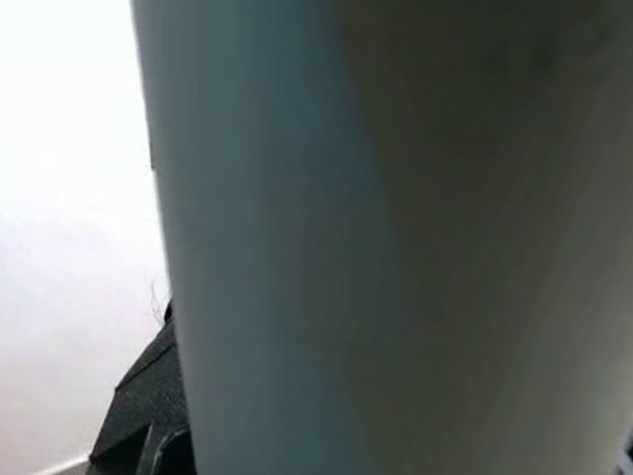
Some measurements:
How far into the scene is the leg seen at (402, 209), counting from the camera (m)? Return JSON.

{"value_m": 0.051}

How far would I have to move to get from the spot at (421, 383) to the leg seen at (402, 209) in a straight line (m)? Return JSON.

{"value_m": 0.017}

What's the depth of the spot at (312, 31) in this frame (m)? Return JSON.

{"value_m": 0.048}

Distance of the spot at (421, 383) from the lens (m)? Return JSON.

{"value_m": 0.055}

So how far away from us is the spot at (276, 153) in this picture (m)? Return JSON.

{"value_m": 0.050}

